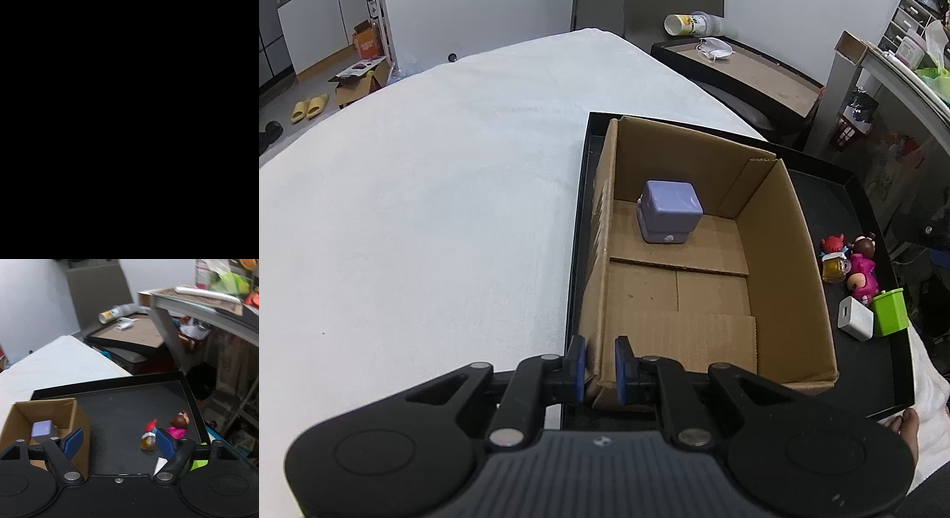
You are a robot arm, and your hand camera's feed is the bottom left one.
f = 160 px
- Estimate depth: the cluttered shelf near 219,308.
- 0.227 metres
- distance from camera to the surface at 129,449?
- 0.298 metres
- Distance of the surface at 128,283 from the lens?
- 0.864 metres
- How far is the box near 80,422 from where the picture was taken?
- 0.261 metres
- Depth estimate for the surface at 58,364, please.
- 0.532 metres
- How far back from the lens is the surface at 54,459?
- 0.063 metres
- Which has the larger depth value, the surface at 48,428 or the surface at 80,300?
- the surface at 80,300
